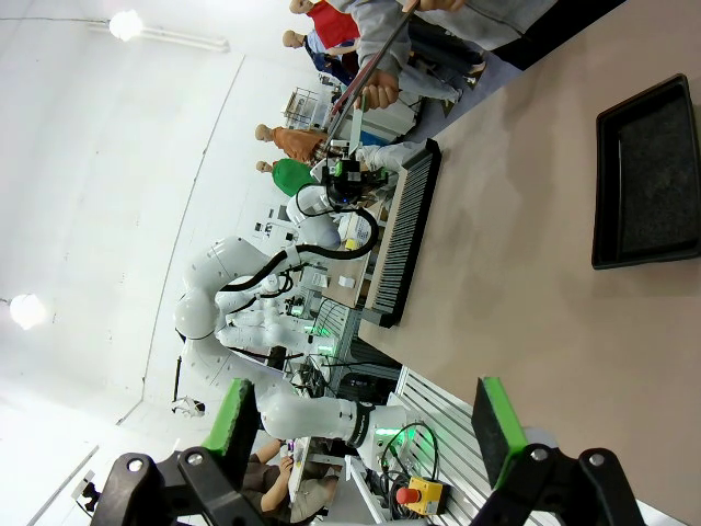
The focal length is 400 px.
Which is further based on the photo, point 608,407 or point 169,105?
point 169,105

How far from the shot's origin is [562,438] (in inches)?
14.10

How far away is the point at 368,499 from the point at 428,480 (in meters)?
0.274

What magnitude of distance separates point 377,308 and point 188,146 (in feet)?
17.079

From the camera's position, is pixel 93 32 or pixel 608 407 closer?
pixel 608 407

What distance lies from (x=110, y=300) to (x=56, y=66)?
150.85 inches

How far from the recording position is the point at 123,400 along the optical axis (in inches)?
190.20

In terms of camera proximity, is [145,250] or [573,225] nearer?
[573,225]

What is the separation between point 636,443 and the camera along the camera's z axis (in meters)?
0.263

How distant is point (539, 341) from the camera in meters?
0.450

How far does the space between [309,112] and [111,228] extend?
3.295 m

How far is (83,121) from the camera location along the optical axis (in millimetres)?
4575

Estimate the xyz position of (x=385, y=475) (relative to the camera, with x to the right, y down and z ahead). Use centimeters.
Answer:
(8.4, 53.6, 94.9)

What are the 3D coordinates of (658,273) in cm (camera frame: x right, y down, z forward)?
(29.1, 0.1, 29.5)

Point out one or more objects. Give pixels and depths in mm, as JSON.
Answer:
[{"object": "white ceiling", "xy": [108, 164], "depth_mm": 4780}]

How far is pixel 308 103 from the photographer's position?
5277 millimetres

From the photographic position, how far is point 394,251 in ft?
3.407

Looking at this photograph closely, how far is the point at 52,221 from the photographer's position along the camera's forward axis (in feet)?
14.702
